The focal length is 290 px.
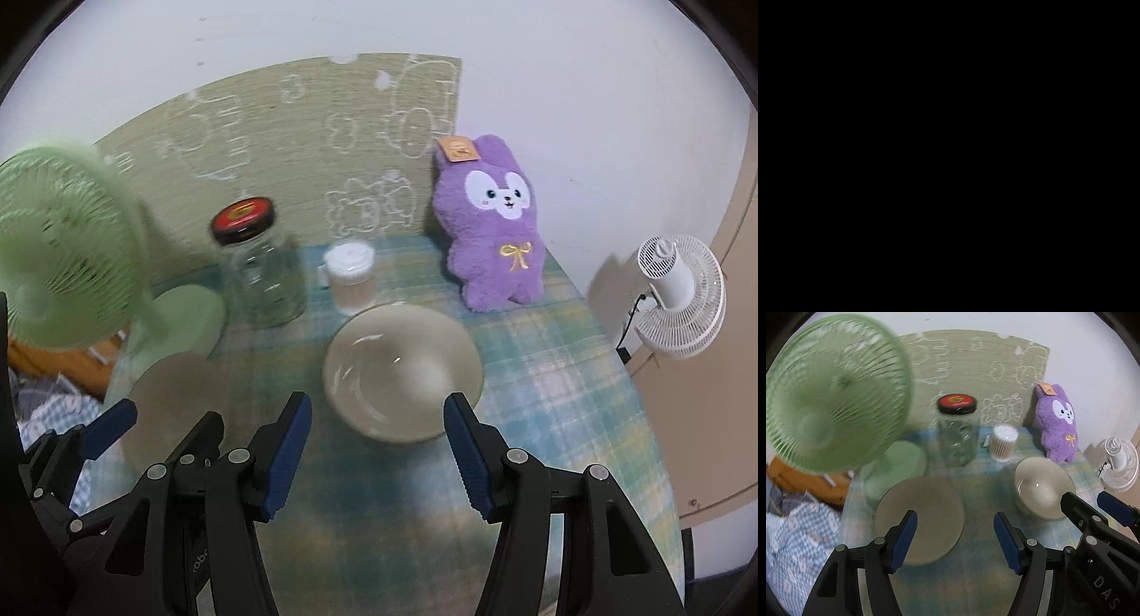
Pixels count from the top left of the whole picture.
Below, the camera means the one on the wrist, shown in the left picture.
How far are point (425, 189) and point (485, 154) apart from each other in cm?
10.2

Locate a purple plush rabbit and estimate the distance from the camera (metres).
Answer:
[497, 227], 0.290 metres

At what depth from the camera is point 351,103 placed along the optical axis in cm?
26.5

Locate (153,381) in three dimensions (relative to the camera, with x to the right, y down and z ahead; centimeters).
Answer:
(-21.8, 5.5, 22.0)

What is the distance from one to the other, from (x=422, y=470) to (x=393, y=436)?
0.243 ft

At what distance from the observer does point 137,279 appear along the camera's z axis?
183 mm

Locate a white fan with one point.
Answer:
[677,293]

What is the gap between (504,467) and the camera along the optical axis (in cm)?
7.0

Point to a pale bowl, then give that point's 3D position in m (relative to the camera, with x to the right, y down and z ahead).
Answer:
[402, 370], at (0.024, 0.041, 0.266)

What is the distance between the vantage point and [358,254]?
30.3 centimetres

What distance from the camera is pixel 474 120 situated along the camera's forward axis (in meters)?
0.29

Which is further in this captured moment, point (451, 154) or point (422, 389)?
point (451, 154)

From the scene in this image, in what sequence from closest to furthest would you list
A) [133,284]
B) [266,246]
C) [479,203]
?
[133,284], [266,246], [479,203]

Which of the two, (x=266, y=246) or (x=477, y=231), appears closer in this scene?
(x=266, y=246)

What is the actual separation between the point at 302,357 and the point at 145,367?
0.22m

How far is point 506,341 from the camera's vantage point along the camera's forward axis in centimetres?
31.2

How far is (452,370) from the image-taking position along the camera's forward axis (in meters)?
0.24

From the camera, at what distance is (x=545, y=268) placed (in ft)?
1.27

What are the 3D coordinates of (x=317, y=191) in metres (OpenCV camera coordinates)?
(-0.078, -0.174, 0.350)

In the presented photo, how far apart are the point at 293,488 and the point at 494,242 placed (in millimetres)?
320
